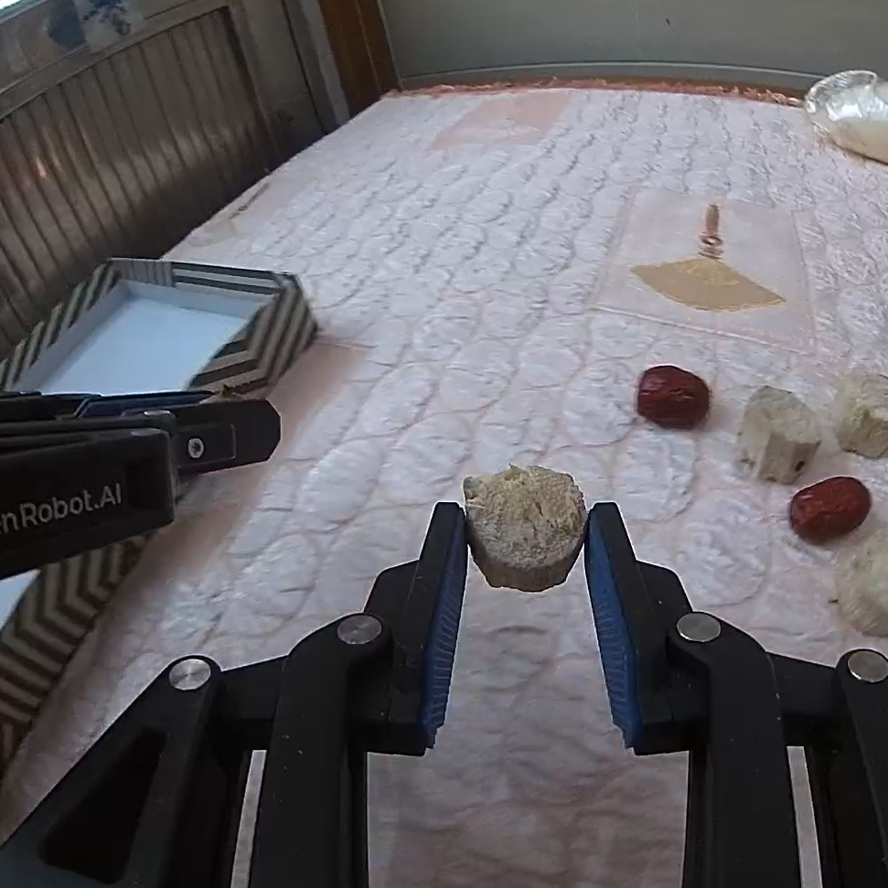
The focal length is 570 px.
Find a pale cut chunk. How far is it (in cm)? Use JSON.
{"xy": [525, 532], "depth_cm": 10.9}
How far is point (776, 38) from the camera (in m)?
0.53
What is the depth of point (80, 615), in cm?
16.1
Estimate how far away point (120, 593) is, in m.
0.18
